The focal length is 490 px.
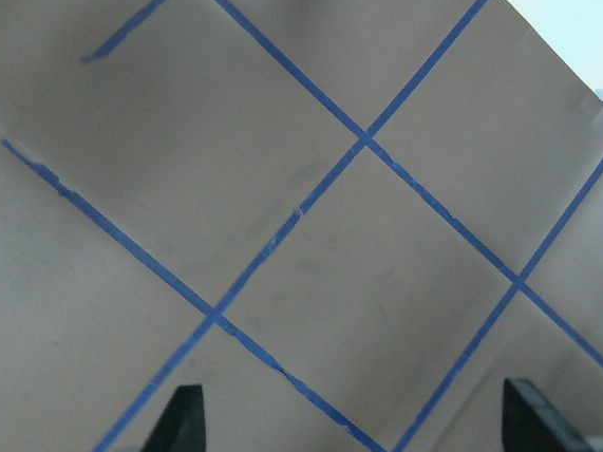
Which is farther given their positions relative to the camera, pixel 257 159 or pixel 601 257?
pixel 601 257

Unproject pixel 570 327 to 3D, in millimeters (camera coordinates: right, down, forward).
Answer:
(304, 115, 549)

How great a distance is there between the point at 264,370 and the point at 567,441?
40.2 cm

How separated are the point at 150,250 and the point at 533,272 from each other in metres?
0.409

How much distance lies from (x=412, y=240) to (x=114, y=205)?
299 millimetres

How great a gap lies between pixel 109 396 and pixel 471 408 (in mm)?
368

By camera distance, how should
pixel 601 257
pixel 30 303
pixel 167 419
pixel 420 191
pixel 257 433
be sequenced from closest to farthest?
pixel 167 419 → pixel 30 303 → pixel 257 433 → pixel 420 191 → pixel 601 257

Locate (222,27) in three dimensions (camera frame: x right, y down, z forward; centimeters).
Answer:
(-7.8, -19.6, 48.5)

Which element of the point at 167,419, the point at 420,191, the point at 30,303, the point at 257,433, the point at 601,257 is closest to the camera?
the point at 167,419

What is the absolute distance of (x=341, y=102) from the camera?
507 mm

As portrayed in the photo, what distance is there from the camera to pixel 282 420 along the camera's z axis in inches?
19.34

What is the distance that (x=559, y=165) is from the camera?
21.64 inches

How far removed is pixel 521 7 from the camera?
1.811 ft

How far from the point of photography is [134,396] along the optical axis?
46.7cm

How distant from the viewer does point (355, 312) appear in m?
0.506

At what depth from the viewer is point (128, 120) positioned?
469 mm

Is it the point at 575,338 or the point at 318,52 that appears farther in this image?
the point at 575,338

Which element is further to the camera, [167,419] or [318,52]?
[318,52]

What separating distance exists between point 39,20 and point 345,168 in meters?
0.321

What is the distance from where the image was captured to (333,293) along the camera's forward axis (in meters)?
0.502

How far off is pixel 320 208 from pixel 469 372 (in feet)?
0.784

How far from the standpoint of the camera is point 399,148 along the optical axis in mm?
517

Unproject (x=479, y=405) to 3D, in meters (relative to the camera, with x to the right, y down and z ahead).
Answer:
(0.192, 0.193, 0.528)
